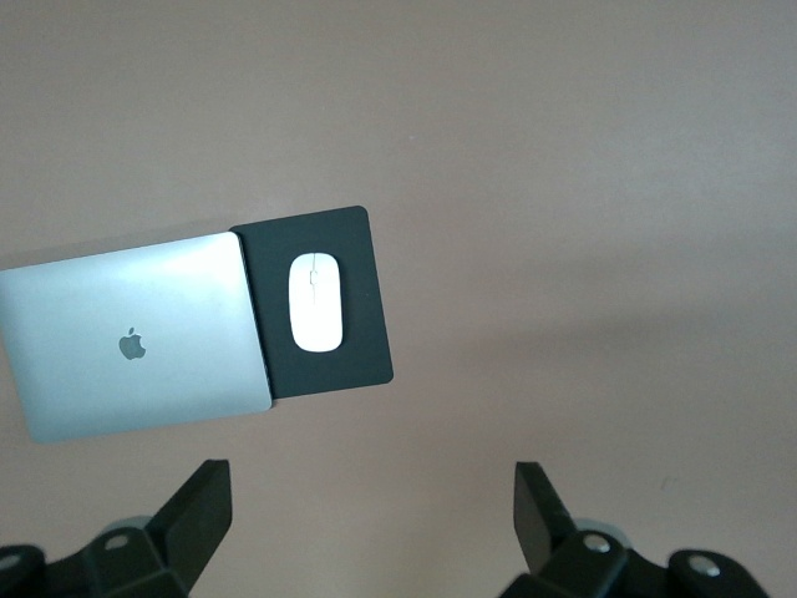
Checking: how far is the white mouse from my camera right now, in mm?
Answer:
540mm
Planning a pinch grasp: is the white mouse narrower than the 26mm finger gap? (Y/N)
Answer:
N
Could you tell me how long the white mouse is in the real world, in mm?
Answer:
112mm
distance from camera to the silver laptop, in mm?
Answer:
559mm
